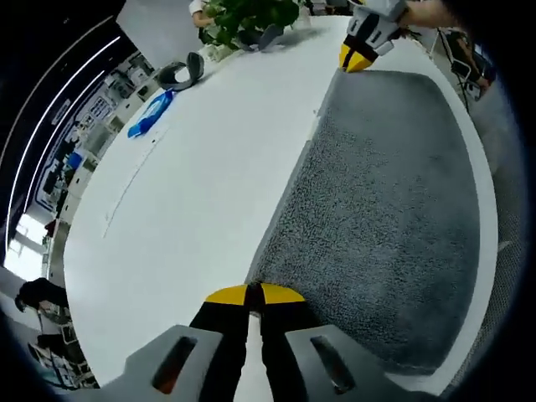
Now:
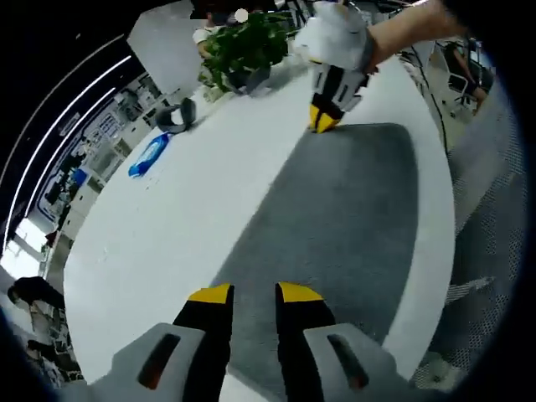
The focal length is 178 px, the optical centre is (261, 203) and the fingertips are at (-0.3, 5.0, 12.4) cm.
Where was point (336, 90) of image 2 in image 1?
[370, 34]
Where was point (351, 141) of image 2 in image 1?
[384, 83]
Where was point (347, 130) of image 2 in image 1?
[377, 73]
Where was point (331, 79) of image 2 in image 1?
[366, 25]
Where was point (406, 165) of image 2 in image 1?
[444, 110]
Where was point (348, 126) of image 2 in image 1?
[378, 71]
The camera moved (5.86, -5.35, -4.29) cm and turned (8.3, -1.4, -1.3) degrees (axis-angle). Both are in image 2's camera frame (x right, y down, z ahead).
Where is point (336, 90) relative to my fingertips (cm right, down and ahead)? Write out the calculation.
Match in image 1: (370, 34)
Lens distortion: too large to triangulate
Depth ≈ 18.6 cm
Right of the camera ≈ 10.0 cm
Down from the camera ≈ -15.2 cm
Offset = (right, down, depth) − fingertips = (10.0, -15.2, 18.6) − (-0.3, 5.0, 12.4) = (10.3, -20.2, 6.2) cm
Between the fingers? no
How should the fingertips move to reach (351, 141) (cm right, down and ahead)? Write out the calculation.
Match in image 1: (384, 83)
Lens distortion: too large to triangulate
Depth ≈ 22.8 cm
Right of the camera ≈ 13.3 cm
Down from the camera ≈ -9.2 cm
Offset = (right, down, depth) − fingertips = (13.3, -9.2, 22.8) − (-0.3, 5.0, 12.4) = (13.6, -14.2, 10.4) cm
Between the fingers? no
